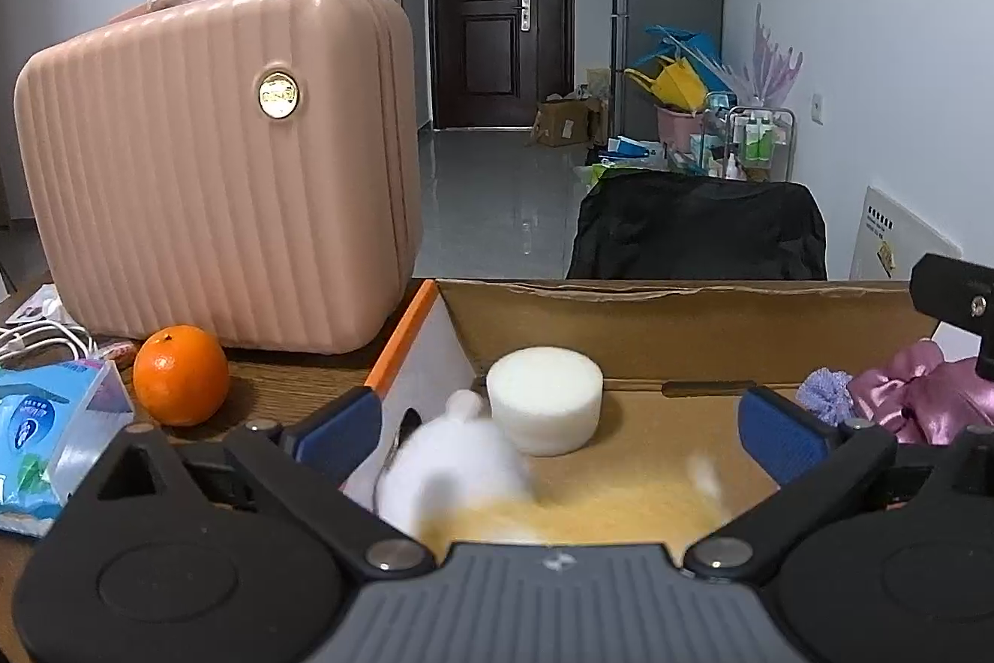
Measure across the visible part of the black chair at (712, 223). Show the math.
Real span ≈ 49.8 cm
Edge pixels: (576, 223), (825, 224)
Span in pixels = √((825 - 576)² + (224 - 223)²) = 249 px
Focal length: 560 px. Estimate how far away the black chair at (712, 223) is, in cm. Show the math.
Depth = focal length × real span / span in pixels = 560 × 49.8 / 249 = 112.0 cm
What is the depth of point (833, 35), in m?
1.451
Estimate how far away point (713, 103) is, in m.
2.084
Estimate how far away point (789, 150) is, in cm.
181.2
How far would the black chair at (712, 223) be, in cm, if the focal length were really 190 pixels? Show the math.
Depth = focal length × real span / span in pixels = 190 × 49.8 / 249 = 38.0 cm
